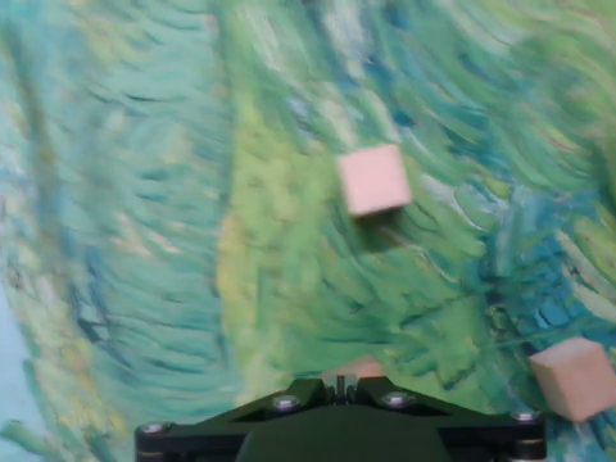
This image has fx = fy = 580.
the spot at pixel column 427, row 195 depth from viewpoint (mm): 314
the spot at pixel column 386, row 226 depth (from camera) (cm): 31.3
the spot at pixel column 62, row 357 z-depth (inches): 12.2
